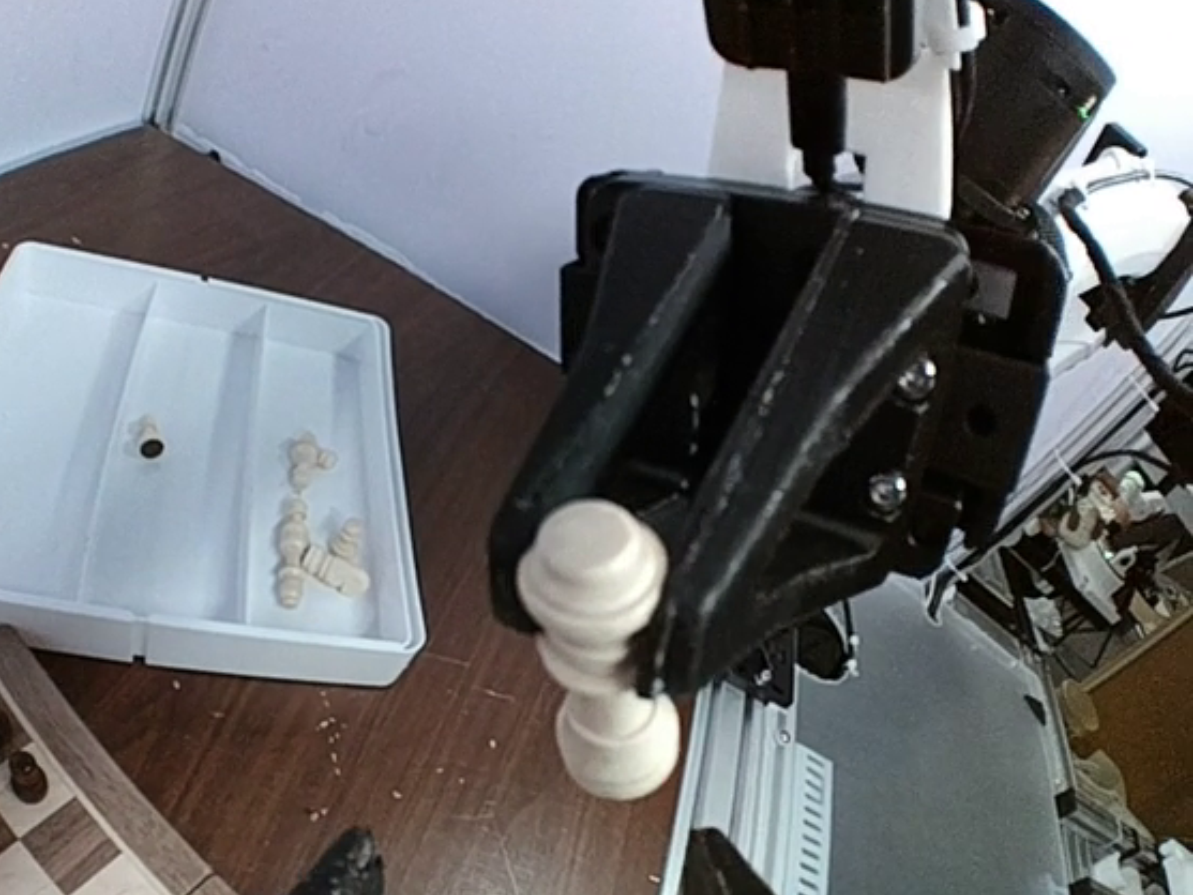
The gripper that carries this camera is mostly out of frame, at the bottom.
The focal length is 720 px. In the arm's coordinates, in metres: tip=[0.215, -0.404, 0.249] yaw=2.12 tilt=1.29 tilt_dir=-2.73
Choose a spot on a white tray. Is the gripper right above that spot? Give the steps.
White tray: at (28, 517)
Where the gripper would land: below the picture
Offset right in the picture: about -0.185 m
Offset up in the picture: about 0.188 m
Picture right, in the arm's axes = (cos(yaw), sin(yaw)) = (cos(2.12), sin(2.12)) = (-0.522, 0.853)
Picture up, in the arm's axes = (-sin(yaw), cos(yaw)) = (-0.853, -0.522)
Move = offset right * picture right + offset up * picture up = -0.185 * (-0.522, 0.853) + 0.188 * (-0.853, -0.522) = (-0.064, -0.256) m
Target = tip + move = (0.215, -0.404) + (-0.064, -0.256) = (0.151, -0.660) m
Distance to move = sqrt((-0.064)^2 + (-0.256)^2) = 0.264 m
Lined up (within 0.02 m)? 0.264 >= 0.02, so no
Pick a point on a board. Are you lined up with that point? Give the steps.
Board: at (82, 891)
Where the gripper would land: below the picture
Offset right in the picture: about -0.088 m
Offset up in the picture: about 0.017 m
Picture right, in the arm's axes = (cos(yaw), sin(yaw)) = (cos(2.12), sin(2.12)) = (-0.522, 0.853)
Picture up, in the arm's axes = (-sin(yaw), cos(yaw)) = (-0.853, -0.522)
Move = offset right * picture right + offset up * picture up = -0.088 * (-0.522, 0.853) + 0.017 * (-0.853, -0.522) = (0.031, -0.084) m
Target = tip + move = (0.215, -0.404) + (0.031, -0.084) = (0.246, -0.488) m
Distance to move = sqrt(0.031^2 + (-0.084)^2) = 0.090 m
Lined up (within 0.02 m)? 0.090 >= 0.02, so no
